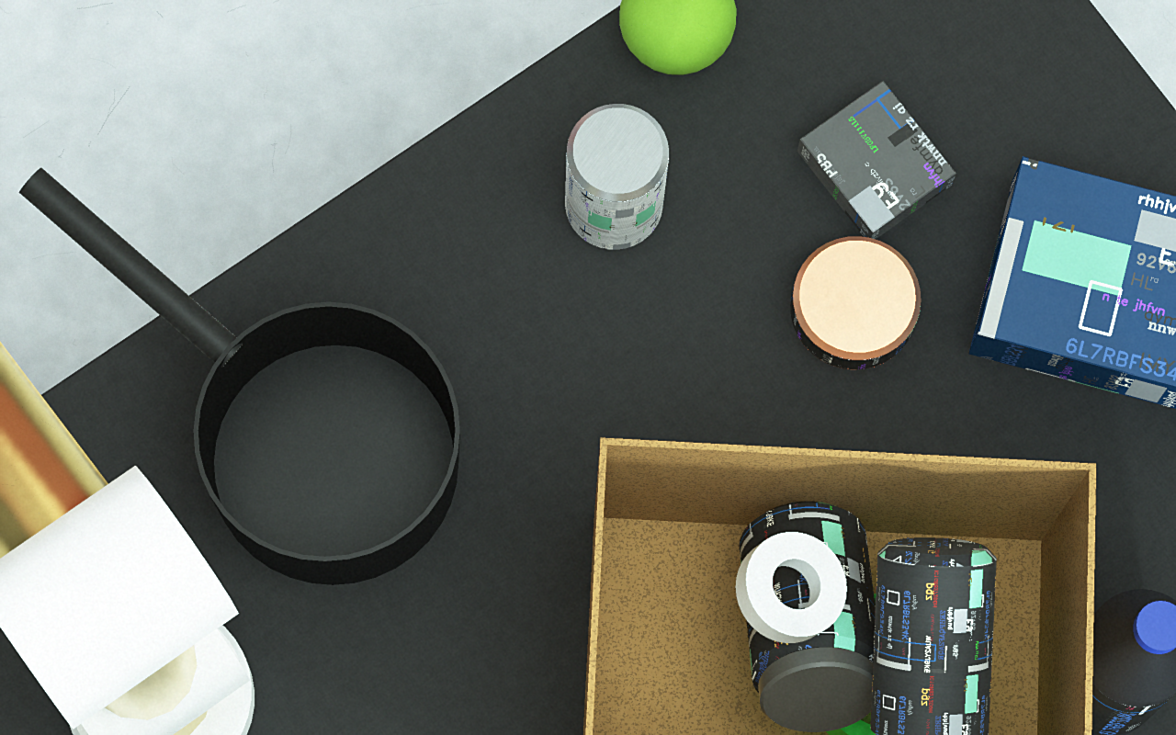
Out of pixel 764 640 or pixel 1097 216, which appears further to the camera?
pixel 1097 216

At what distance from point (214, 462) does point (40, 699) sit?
0.192 metres

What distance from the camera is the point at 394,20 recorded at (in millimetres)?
3161

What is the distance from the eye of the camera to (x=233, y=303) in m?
2.476

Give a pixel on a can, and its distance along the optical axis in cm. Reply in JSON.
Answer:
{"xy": [616, 175], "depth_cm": 237.5}

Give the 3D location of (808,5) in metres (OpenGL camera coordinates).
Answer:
(0.151, 0.248, -2.534)

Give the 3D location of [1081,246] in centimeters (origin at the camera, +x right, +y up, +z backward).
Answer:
(32.6, 8.0, -243.8)

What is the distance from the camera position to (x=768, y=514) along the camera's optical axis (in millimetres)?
2344

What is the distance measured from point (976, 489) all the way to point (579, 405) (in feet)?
0.986

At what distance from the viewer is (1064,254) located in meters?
2.437

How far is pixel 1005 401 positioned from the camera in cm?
246.8

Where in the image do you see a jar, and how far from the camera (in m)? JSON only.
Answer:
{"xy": [833, 657], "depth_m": 2.268}

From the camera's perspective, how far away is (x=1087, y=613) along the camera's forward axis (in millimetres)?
2211

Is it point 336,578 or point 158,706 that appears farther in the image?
point 336,578

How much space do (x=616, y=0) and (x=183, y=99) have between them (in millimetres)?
379

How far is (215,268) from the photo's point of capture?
10.189ft

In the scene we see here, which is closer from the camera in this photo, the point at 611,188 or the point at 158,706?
the point at 158,706

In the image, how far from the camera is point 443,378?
7.770ft

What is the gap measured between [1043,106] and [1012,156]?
0.042 metres
